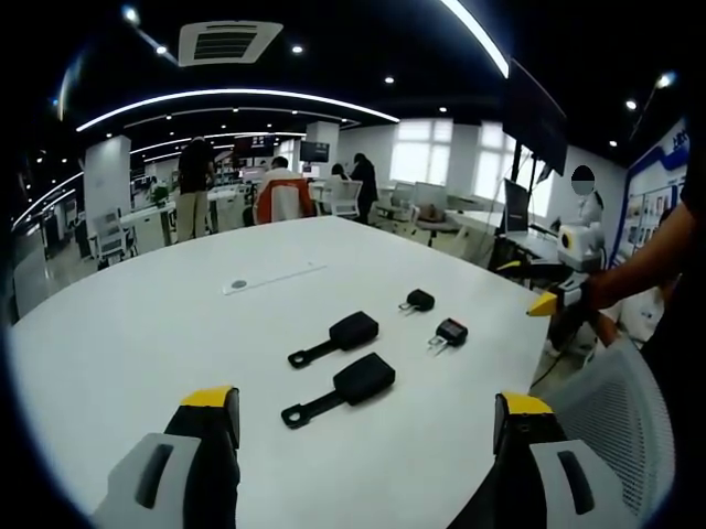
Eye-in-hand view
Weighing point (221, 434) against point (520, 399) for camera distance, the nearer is point (221, 434).
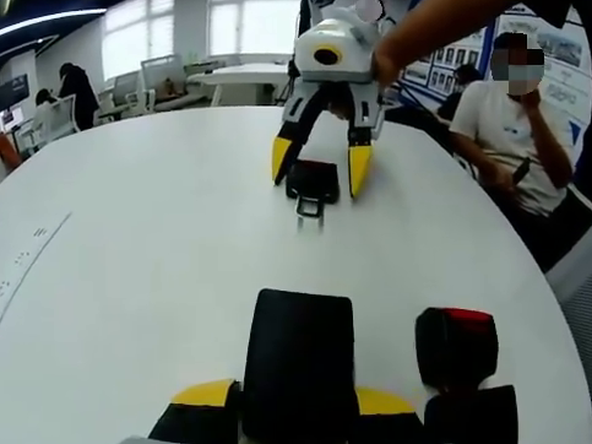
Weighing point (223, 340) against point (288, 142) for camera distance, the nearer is point (223, 340).
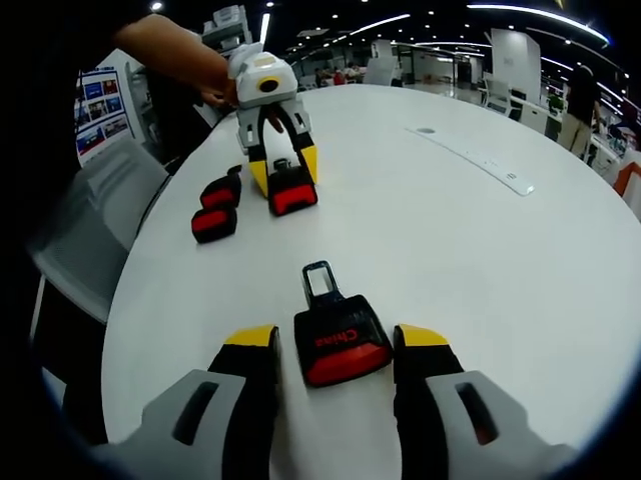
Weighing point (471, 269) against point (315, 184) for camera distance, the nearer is point (471, 269).
